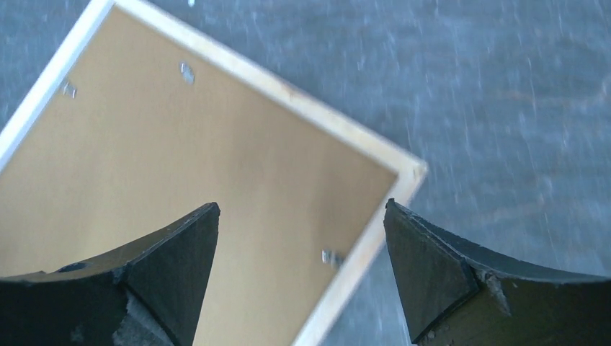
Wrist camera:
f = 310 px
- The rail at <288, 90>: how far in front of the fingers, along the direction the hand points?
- Estimated 14.3 cm.
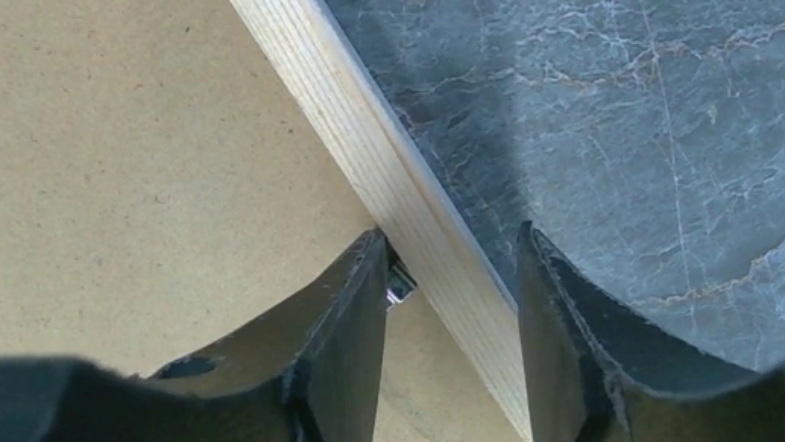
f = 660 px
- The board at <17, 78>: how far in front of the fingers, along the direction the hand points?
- Estimated 3.2 cm.
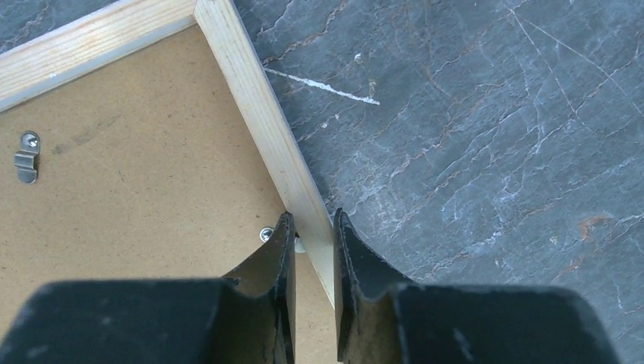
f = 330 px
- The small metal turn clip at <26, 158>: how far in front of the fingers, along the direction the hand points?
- Estimated 2.1 cm.
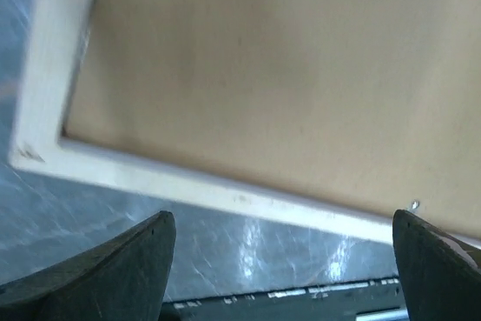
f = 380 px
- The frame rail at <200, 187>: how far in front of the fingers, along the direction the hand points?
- Estimated 4.3 cm.
